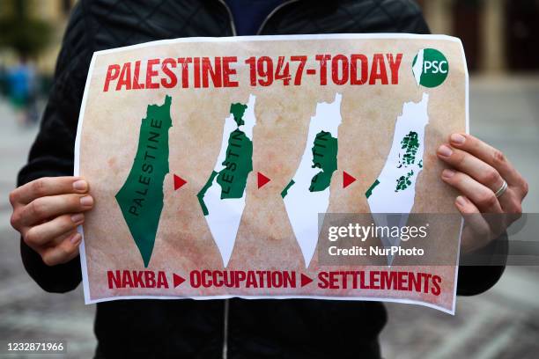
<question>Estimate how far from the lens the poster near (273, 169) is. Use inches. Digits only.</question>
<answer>44.4</answer>
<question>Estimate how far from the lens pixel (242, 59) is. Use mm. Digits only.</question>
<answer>1132</answer>
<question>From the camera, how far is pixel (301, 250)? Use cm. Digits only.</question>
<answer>113.2</answer>
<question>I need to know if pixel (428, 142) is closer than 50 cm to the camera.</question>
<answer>No.</answer>
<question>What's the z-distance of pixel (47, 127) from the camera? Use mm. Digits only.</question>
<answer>1206</answer>
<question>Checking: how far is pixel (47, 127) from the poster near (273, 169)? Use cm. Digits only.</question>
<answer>27.3</answer>
